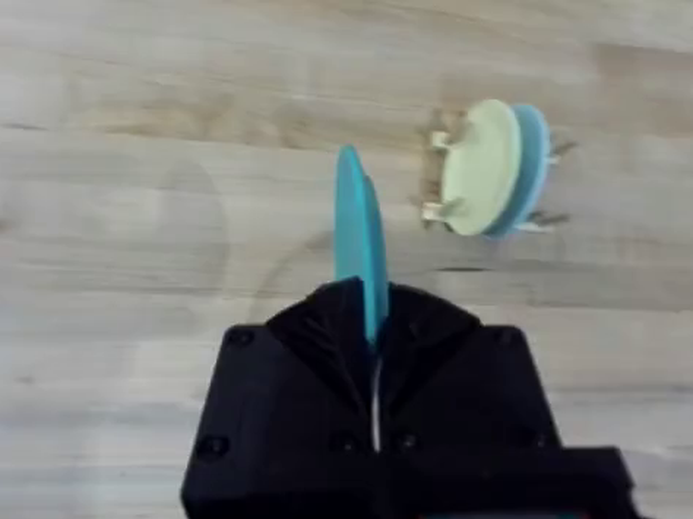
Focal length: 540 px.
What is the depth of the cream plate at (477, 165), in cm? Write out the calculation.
True size ~ 10.9 cm
Opposite edges: (474, 233), (488, 102)
Size in the image = sqrt((488 - 474)**2 + (233 - 102)**2) = 132 px
Depth = focal length * true size / size in the image = 540 * 10.9 / 132 = 44.6 cm
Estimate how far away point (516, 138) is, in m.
0.400
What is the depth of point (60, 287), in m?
0.451
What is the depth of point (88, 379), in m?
0.452
